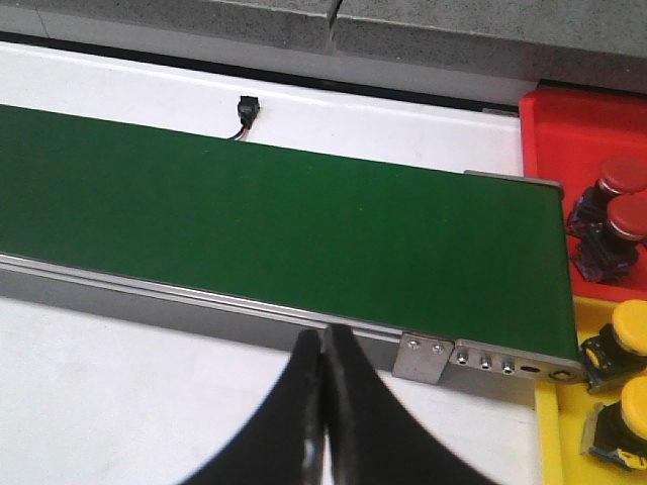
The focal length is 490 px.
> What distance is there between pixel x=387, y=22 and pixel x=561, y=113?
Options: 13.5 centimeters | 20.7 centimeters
20.7 centimeters
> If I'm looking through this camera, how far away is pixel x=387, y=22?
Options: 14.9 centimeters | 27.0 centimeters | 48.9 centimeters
48.9 centimeters
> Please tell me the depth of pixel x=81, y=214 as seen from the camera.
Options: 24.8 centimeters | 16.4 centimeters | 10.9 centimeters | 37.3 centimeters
37.3 centimeters
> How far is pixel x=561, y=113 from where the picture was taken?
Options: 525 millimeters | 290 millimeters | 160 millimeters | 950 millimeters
525 millimeters
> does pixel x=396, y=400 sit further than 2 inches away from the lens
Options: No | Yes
Yes
